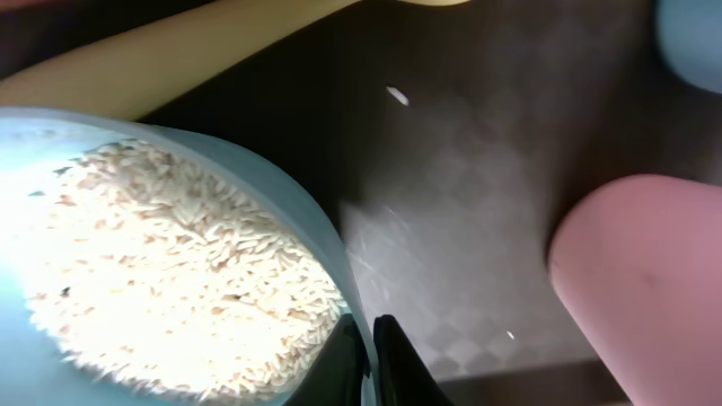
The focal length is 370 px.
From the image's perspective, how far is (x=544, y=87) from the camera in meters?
0.112

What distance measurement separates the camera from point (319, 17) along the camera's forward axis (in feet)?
0.324

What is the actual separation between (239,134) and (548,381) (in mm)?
163

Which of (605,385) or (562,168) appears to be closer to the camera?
(562,168)

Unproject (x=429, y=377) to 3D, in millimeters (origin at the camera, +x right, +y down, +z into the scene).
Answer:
(11, 30, 63)

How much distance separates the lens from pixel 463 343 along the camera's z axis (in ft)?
0.486

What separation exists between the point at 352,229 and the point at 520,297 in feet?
0.239

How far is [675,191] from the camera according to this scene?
0.104 m

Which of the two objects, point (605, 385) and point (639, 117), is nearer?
point (639, 117)

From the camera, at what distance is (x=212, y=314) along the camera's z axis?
0.129m

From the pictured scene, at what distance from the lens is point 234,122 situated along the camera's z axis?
0.107 meters

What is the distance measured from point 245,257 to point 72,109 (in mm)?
62

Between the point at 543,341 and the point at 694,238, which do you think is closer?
the point at 694,238

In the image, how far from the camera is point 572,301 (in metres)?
0.118

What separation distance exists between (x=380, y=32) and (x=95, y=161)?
9.3 cm

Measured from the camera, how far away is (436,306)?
140 millimetres

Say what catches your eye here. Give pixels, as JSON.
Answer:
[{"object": "white bowl", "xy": [328, 241]}]

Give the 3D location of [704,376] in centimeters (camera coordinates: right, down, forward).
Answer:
(6.6, 3.4, 7.1)
